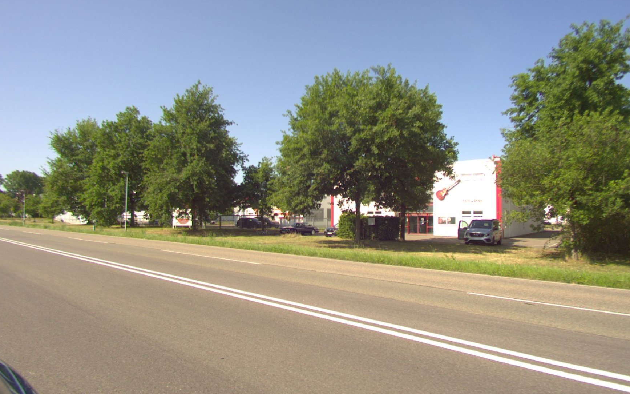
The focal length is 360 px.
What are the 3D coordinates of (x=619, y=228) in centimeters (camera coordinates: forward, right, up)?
(1758, 1448, -146)

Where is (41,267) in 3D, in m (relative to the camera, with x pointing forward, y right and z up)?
(9.58, -7.39, -1.86)

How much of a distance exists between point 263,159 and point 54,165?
1418 inches

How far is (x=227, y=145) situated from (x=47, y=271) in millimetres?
28227

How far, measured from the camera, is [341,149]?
21.0m

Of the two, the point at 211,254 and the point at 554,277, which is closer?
the point at 554,277

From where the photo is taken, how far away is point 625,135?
13.9 meters

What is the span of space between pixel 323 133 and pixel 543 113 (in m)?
13.0

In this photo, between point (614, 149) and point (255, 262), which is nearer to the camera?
point (255, 262)

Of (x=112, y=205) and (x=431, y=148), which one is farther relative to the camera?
(x=112, y=205)

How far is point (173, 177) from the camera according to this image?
3142 centimetres

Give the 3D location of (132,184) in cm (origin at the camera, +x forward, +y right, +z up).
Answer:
(4223, -2150, 138)

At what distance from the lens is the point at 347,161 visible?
63.9 ft

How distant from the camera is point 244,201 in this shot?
37356mm

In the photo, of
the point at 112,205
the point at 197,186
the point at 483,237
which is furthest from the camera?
the point at 112,205

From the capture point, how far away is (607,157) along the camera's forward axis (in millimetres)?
14541

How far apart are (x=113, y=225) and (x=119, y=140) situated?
439 inches

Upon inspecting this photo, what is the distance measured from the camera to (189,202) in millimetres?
39770

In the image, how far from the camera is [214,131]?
36.4 meters

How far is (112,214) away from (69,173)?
15.2 m

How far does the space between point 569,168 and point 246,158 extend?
2872cm

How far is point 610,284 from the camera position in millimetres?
8246

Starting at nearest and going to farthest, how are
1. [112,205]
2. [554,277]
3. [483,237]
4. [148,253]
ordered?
[554,277] < [148,253] < [483,237] < [112,205]
